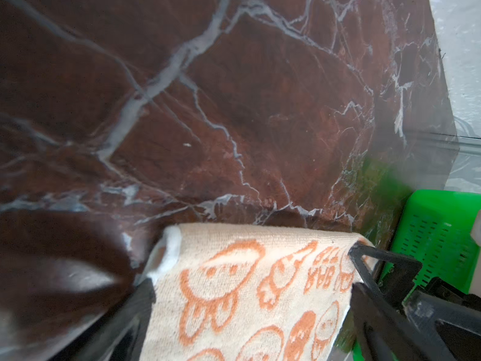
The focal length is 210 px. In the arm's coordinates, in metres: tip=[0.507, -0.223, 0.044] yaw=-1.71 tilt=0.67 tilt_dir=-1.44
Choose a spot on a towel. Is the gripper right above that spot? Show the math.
Towel: pixel (252, 286)
Going straight down, the gripper lands at: (219, 263)
Offset right in the picture ≈ 0.024 m
Offset up in the picture ≈ -0.030 m
Picture right, in the arm's axes = (cos(yaw), sin(yaw)) = (cos(-1.71), sin(-1.71)) = (-0.139, -0.990)
Picture up, in the arm's axes = (-sin(yaw), cos(yaw)) = (0.990, -0.139)
Move = offset right · picture right + offset up · picture up = 0.024 · (-0.139, -0.990) + (-0.030) · (0.990, -0.139) = (-0.033, -0.020) m
Target = tip + move = (0.507, -0.223) + (-0.033, -0.020) = (0.474, -0.243) m
Length of the move = √((-0.033)² + (-0.020)²) = 0.039 m
Lined up (within 0.02 m)? 0.039 ≥ 0.02, so no
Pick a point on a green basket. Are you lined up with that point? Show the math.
Green basket: pixel (432, 235)
Going straight down, the gripper lands at: (219, 263)
Offset right in the picture ≈ 0.311 m
Offset up in the picture ≈ -0.083 m, after correcting for the viewing angle (in raw pixels, the point is above the landing spot)
Picture right, in the arm's axes = (cos(yaw), sin(yaw)) = (cos(-1.71), sin(-1.71)) = (-0.139, -0.990)
Picture up, in the arm's axes = (-sin(yaw), cos(yaw)) = (0.990, -0.139)
Move = offset right · picture right + offset up · picture up = 0.311 · (-0.139, -0.990) + (-0.083) · (0.990, -0.139) = (-0.125, -0.296) m
Target = tip + move = (0.507, -0.223) + (-0.125, -0.296) = (0.382, -0.519) m
Length of the move = √((-0.125)² + (-0.296)²) = 0.321 m
Lined up (within 0.02 m)? 0.321 ≥ 0.02, so no
